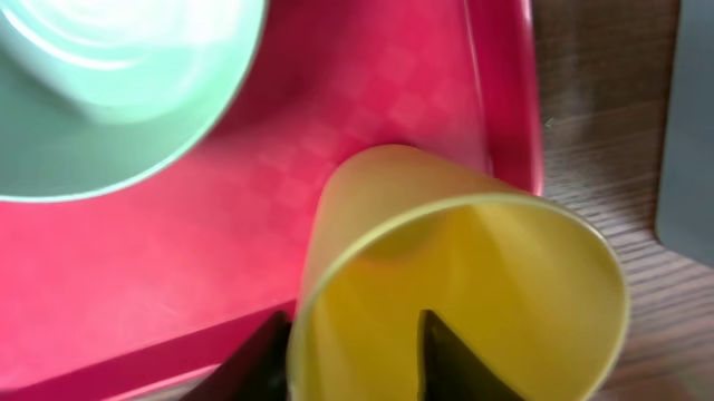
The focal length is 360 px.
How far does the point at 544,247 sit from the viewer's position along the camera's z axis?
9.2cm

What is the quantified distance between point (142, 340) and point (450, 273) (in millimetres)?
145

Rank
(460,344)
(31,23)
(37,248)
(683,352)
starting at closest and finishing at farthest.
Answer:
(460,344) < (31,23) < (37,248) < (683,352)

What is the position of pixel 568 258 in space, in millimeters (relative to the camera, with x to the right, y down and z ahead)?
(49, 13, 84)

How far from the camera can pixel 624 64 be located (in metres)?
0.147

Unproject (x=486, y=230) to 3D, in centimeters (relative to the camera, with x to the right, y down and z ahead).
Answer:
(4.2, 0.9, 11.6)

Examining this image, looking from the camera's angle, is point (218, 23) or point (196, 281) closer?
point (218, 23)

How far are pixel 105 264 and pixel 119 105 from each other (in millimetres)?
71

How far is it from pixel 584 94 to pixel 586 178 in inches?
1.55

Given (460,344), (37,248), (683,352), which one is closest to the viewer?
(460,344)

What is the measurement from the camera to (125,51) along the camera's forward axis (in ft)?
0.386

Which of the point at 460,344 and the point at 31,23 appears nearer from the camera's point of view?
the point at 460,344

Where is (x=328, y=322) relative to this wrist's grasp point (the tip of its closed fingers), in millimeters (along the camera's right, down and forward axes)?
(-8, 2, 10)

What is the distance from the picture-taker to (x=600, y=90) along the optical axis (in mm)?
150

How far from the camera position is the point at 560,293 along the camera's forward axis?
89 millimetres

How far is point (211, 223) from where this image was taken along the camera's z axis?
0.150 metres

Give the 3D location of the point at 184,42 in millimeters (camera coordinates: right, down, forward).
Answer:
(-57, -53, 119)

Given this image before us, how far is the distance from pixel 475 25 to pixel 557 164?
2.86 inches

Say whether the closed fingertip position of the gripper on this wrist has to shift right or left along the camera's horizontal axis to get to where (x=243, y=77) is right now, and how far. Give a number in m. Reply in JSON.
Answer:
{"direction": "left", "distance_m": 0.025}

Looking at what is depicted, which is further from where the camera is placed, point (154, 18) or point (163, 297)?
point (163, 297)

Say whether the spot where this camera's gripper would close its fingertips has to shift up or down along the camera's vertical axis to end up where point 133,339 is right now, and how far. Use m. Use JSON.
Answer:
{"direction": "down", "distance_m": 0.030}

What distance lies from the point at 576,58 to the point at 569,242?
0.326 feet

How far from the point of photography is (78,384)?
16.7cm

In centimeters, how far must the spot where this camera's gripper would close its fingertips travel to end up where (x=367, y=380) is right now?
1.6

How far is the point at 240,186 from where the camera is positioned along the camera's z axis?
0.145 m

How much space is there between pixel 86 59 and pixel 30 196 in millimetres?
52

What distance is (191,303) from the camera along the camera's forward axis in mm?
163
